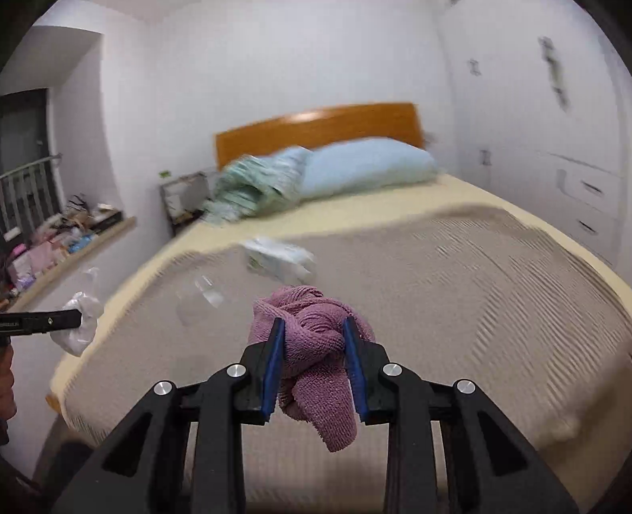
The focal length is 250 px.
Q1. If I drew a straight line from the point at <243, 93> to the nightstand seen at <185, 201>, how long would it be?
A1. Around 105.9 centimeters, point to point.

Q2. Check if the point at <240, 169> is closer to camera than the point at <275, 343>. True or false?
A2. False.

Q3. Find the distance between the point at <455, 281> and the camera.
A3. About 49.1 centimeters.

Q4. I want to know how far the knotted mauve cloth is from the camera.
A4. About 11.0 centimeters.

